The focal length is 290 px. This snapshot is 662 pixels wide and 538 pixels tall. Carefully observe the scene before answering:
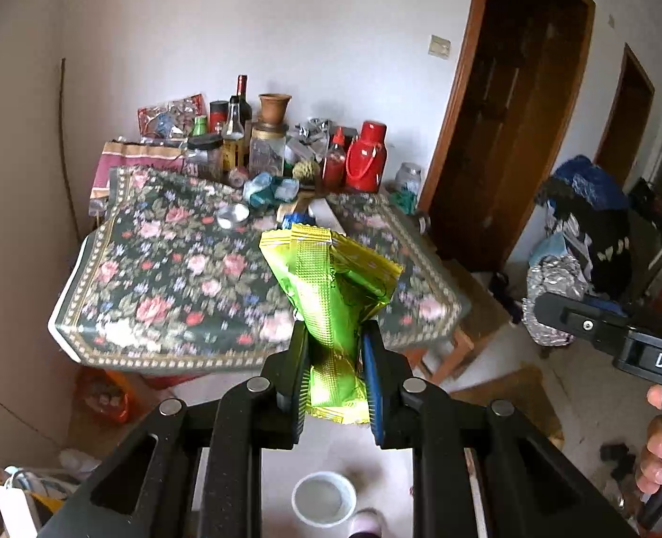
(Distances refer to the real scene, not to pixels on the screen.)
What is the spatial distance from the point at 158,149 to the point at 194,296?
50.5 centimetres

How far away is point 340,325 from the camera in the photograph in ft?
0.332

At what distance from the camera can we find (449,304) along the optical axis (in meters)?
0.489

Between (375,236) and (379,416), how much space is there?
0.576 m

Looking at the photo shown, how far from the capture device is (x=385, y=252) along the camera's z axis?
1.931ft

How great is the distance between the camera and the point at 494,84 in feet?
4.564

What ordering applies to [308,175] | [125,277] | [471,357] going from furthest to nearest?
[471,357] > [308,175] > [125,277]

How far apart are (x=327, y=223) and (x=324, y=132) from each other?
1.603ft

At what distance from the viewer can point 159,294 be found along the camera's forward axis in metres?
0.420

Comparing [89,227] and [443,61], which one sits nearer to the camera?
[89,227]

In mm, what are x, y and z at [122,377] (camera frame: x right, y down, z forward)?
(-449, 237, 473)

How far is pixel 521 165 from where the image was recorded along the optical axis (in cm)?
141.2

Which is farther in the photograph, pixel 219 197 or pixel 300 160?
pixel 300 160

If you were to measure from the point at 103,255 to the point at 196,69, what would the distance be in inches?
26.05

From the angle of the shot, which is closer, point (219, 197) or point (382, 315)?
point (382, 315)

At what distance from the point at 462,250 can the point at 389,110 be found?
1396 millimetres

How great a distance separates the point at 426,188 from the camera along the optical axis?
1215 mm

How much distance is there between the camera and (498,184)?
161.6 centimetres

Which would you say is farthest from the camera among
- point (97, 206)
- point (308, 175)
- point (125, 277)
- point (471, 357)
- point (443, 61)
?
point (471, 357)

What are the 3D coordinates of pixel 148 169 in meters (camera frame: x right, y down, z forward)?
(-0.437, -0.230, 0.562)

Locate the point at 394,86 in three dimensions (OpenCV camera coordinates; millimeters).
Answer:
(232, -663, 893)

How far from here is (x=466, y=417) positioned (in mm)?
66

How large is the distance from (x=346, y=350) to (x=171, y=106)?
3.330 feet
